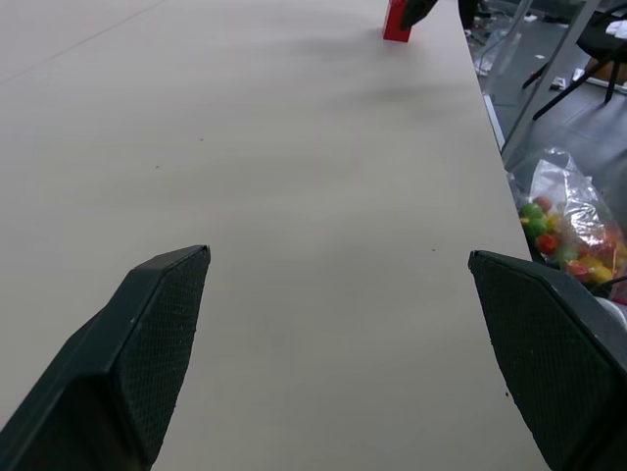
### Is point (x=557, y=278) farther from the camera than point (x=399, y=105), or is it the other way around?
Point (x=399, y=105).

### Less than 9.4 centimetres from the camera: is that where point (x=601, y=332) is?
Yes.

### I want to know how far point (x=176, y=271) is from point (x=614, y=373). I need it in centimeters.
Approx. 7.7 centimetres.

